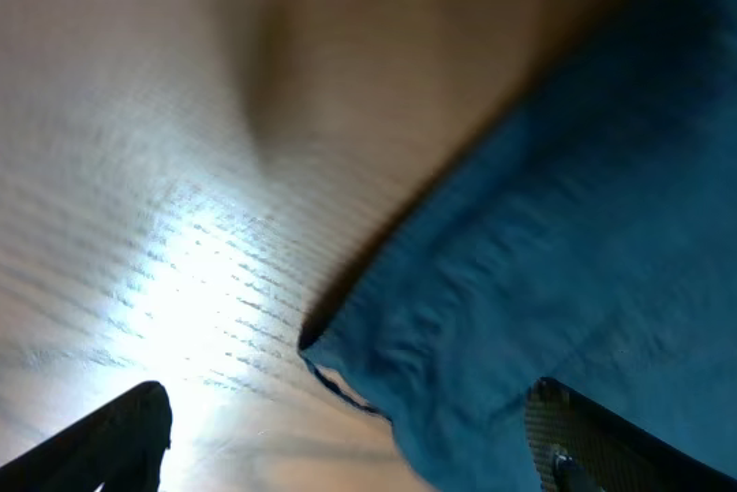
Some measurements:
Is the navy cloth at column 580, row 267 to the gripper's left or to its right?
right
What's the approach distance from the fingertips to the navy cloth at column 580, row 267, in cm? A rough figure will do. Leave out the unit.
7
